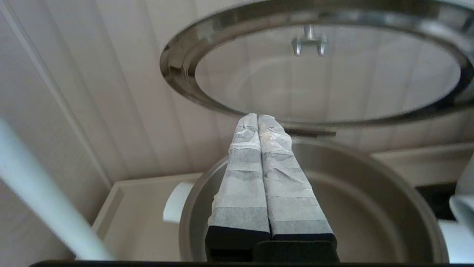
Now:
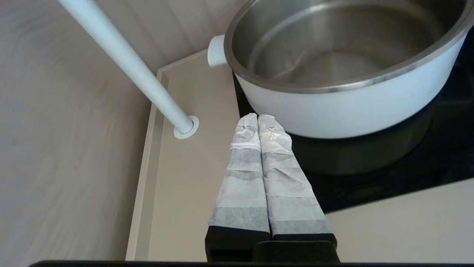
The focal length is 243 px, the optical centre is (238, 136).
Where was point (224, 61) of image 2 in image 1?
[181, 221]
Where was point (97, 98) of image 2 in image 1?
[15, 232]
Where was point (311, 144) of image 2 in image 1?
out of view
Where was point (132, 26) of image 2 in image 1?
[102, 138]
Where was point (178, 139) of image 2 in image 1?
out of view
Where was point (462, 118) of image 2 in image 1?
out of view
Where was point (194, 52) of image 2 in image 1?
[161, 175]
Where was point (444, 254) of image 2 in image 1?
out of view
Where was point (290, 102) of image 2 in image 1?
out of view
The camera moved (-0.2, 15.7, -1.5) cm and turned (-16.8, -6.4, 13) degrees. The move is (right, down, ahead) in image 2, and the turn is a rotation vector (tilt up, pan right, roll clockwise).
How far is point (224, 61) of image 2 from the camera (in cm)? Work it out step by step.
In image 1: (181, 221)
Lens distortion: small
Without the rotation = (181, 221) rotated by (16.8, 6.4, -13) degrees = (223, 153)
Parallax in y = 153 - 61 = 92 px
Pixels from centre = 153 - 136 = 17 px
Depth = (focal length * move down - pixels from centre * move ahead) / parallax = (243 * 15.7 - 17 * (-1.5)) / 92 = (3815.1 - (-25.5)) / 92 = 3840.6 / 92 = 41.7 cm
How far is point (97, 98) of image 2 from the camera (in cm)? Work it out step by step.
In image 1: (15, 232)
Lens distortion: small
Without the rotation = (15, 232) rotated by (16.8, 6.4, -13) degrees = (91, 189)
Parallax in y = 189 - 98 = 91 px
Pixels from centre = 189 - 136 = 53 px
Depth = (focal length * move down - pixels from centre * move ahead) / parallax = (243 * 15.7 - 53 * (-1.5)) / 91 = (3815.1 - (-79.5)) / 91 = 3894.6 / 91 = 42.8 cm
